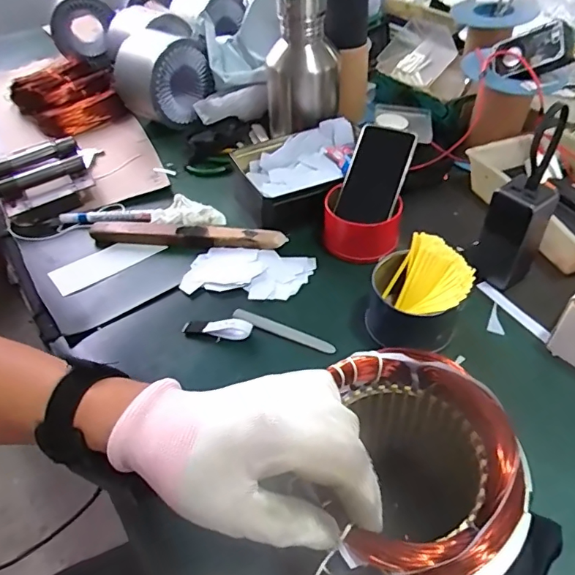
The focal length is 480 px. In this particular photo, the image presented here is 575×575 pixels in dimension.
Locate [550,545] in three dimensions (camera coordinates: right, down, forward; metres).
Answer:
(0.215, 0.211, 0.394)

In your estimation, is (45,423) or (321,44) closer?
(45,423)

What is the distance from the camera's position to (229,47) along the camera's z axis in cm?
92.2

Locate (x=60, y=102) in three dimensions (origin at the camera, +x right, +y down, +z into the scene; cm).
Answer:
(-47.5, -38.8, 100.5)

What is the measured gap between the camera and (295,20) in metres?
0.719

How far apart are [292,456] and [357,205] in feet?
1.532

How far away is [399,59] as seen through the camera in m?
0.931

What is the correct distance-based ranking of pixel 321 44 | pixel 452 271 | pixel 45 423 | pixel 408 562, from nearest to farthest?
pixel 408 562, pixel 45 423, pixel 452 271, pixel 321 44

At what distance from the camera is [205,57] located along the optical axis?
898 mm

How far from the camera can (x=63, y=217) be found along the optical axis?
0.742m

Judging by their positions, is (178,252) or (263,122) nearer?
(178,252)

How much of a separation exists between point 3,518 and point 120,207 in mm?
974

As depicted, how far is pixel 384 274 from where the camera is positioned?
561 mm

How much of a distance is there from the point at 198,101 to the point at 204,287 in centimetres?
46.4

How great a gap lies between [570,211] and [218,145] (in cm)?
57.5

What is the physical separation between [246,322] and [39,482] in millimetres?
1046

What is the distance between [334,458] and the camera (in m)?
0.237

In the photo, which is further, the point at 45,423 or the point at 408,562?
the point at 45,423

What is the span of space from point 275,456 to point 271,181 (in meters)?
0.543

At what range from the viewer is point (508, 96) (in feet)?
2.350

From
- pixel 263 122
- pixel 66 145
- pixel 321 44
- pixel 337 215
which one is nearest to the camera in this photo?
pixel 337 215

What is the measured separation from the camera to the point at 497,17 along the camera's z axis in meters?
0.914

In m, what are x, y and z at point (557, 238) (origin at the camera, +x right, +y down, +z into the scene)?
(0.342, -0.062, 0.610)
